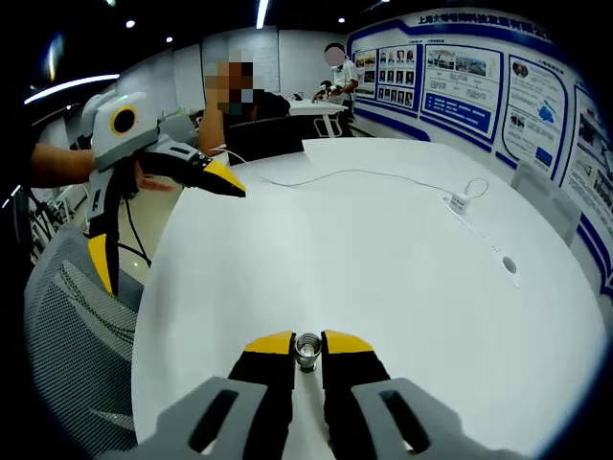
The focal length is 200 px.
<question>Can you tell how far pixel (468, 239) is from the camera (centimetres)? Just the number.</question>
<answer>28.2</answer>
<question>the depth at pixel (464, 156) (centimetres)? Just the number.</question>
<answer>69.7</answer>
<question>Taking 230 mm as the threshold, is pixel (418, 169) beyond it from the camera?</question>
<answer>Yes</answer>
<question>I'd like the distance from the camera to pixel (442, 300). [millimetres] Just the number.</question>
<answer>203</answer>
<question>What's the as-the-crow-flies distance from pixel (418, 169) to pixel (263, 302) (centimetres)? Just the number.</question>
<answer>53.4</answer>
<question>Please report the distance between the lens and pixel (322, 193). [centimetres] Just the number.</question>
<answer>38.5</answer>
